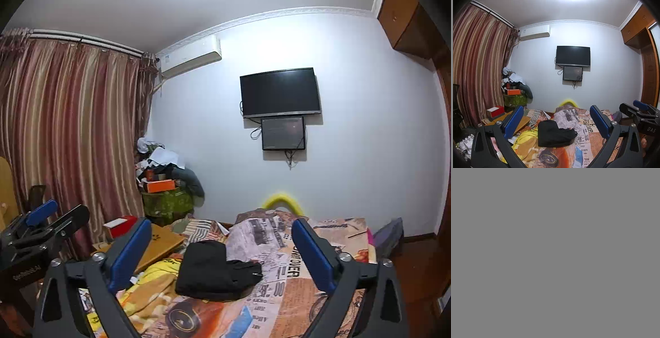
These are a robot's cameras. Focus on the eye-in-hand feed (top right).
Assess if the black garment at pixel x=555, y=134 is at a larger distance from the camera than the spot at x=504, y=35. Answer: No
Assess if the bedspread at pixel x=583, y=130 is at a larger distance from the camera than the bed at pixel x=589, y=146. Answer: Yes
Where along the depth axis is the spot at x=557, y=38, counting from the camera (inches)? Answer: 64.8
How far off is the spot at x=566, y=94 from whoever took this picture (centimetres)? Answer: 168.9
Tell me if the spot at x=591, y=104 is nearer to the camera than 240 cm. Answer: Yes
